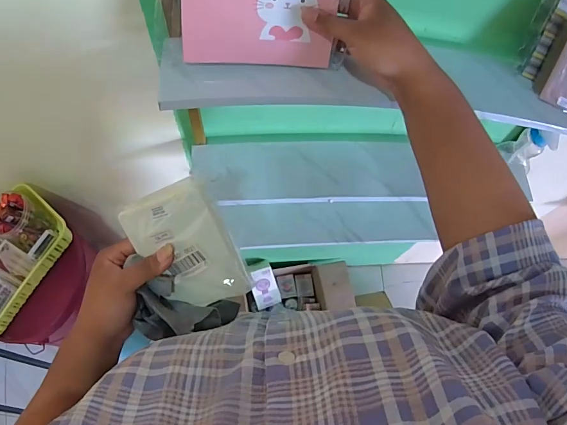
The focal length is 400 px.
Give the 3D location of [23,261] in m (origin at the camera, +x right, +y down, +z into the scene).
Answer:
(-0.494, 0.080, 0.634)

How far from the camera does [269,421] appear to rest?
0.656ft

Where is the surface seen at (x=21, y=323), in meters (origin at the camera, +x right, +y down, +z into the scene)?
(-0.505, 0.202, 0.620)

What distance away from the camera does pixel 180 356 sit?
26.2 cm

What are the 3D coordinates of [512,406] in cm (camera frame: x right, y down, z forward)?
(13.1, 9.8, 17.2)

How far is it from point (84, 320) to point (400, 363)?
0.296m

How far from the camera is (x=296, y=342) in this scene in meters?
0.270

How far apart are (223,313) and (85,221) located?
468mm

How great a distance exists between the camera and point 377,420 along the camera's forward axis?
19.1 centimetres

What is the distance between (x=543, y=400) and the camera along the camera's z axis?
0.596ft

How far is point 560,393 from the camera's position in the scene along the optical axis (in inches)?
6.82

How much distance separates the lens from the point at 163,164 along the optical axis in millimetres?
659

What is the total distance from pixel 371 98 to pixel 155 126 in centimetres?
35.5

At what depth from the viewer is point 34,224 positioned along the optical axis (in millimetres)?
639

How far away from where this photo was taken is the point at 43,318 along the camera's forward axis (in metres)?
0.621
